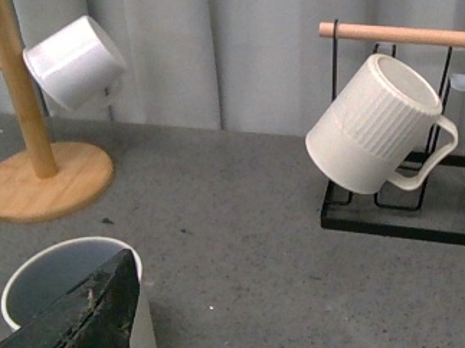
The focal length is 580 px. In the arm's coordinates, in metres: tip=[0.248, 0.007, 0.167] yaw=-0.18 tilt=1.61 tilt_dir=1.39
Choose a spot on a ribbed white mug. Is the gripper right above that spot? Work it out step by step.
Ribbed white mug: at (375, 128)
Spot straight below the gripper: below the image
Gap right in the image ≈ 0.035 m
Gap up in the image ≈ 0.331 m
Image right, in the arm's axes = (cos(yaw), sin(yaw)) = (cos(-0.18), sin(-0.18)) = (0.984, -0.179)
Image up, in the arm's axes = (-sin(yaw), cos(yaw)) = (0.179, 0.984)
Move = gap right * image right + gap up * image up = 0.035 * (0.984, -0.179) + 0.331 * (0.179, 0.984) = (0.094, 0.319) m
Target = tip + move = (0.248, 0.007) + (0.094, 0.319) = (0.342, 0.326) m
Distance to move = sqrt(0.094^2 + 0.319^2) = 0.333 m
Lined up (within 0.02 m)? 0.333 >= 0.02, so no
